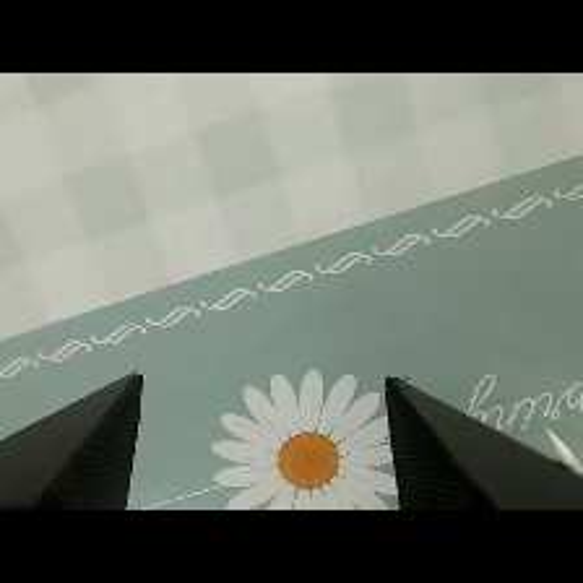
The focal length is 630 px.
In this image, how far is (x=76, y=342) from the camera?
375mm

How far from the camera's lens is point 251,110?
0.342 meters

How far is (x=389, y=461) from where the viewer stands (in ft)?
1.274

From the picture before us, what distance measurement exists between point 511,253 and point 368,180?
93 millimetres

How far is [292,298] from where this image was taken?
367 millimetres

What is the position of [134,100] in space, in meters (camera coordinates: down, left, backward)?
(-0.110, 0.075, -0.342)

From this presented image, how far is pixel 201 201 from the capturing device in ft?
1.164

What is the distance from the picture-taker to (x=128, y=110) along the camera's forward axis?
34.3 cm

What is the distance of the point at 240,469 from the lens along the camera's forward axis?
0.391 metres

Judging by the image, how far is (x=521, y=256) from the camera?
360 mm

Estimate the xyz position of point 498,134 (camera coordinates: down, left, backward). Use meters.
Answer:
(-0.092, -0.125, -0.344)

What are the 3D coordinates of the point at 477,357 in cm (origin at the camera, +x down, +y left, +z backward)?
(3.4, -12.3, -37.3)

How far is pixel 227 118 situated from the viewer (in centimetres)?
34.3

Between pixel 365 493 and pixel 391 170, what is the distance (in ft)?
0.654

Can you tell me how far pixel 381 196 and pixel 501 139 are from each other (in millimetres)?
72

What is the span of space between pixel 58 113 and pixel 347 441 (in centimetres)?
25.5

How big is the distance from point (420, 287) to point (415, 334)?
2.8 centimetres

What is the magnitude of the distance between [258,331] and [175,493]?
4.67 inches
